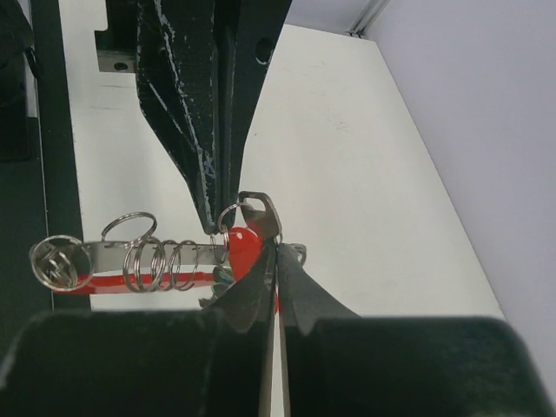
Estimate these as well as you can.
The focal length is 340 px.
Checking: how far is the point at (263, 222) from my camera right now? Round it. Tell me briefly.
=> About 17 cm from the camera.
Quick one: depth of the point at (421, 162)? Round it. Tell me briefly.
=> About 74 cm.
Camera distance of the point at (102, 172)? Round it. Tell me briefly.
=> About 44 cm.
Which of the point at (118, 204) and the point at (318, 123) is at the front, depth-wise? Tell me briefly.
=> It's the point at (118, 204).
